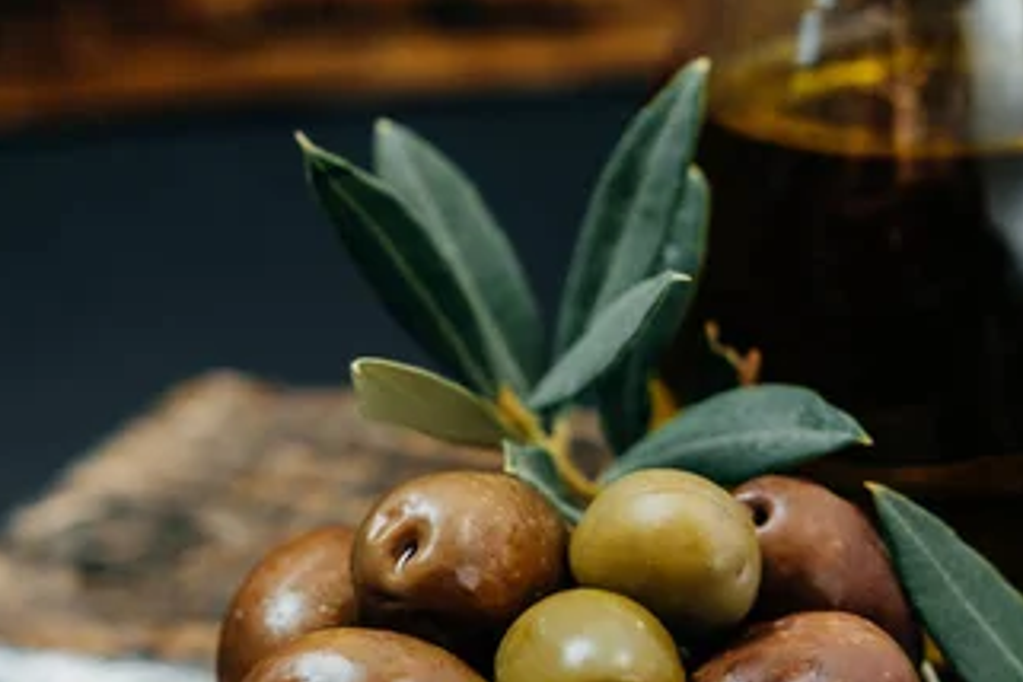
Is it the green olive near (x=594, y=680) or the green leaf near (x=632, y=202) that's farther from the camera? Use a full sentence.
Seen from the camera, of the green olive near (x=594, y=680) and the green leaf near (x=632, y=202) the further one is the green leaf.
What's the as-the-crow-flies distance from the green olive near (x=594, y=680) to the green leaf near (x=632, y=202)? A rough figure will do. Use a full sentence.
The distance of the green olive near (x=594, y=680) from the green leaf near (x=632, y=202) is about 3in.
